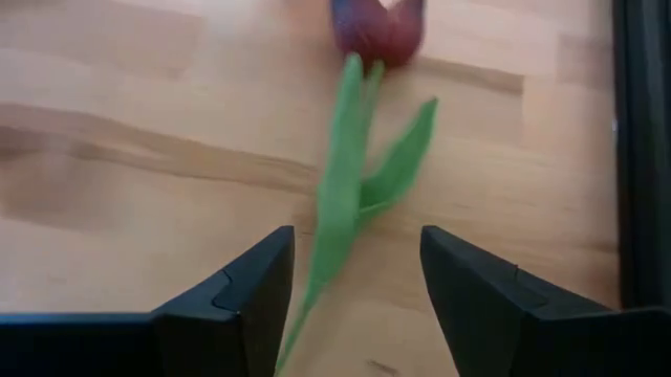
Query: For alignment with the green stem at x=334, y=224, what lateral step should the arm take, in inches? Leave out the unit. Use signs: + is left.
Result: +0.4
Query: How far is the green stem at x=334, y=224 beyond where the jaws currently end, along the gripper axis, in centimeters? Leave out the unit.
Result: 3.7
